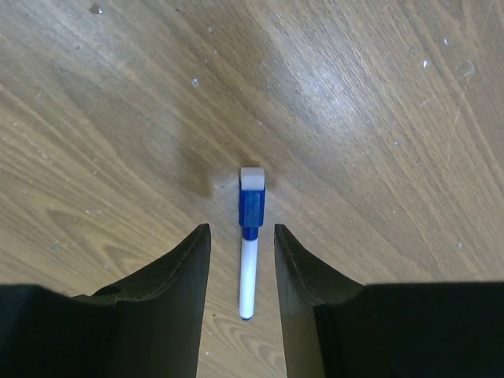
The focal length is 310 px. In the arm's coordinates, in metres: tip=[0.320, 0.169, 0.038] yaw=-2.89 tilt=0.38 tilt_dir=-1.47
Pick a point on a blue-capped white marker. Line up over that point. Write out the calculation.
Blue-capped white marker: pixel (253, 183)
Where the gripper would land: (240, 218)
Error right in the image ≈ 0.006 m
Error up in the image ≈ 0.019 m
Image right, in the arm's axes = (cos(yaw), sin(yaw)) = (cos(-2.89), sin(-2.89)) = (-0.969, -0.249)
Image up, in the arm's axes = (-sin(yaw), cos(yaw)) = (0.249, -0.969)
Move = error right × image right + error up × image up = 0.006 × (-0.969, -0.249) + 0.019 × (0.249, -0.969) = (-0.001, -0.020) m
New position = tip + move = (0.320, 0.169) + (-0.001, -0.020) = (0.319, 0.149) m
Length of the move = √((-0.001)² + (-0.020)²) = 0.02002 m
Lined up already (within 0.02 m)? 0.02002 ≥ 0.02, so no
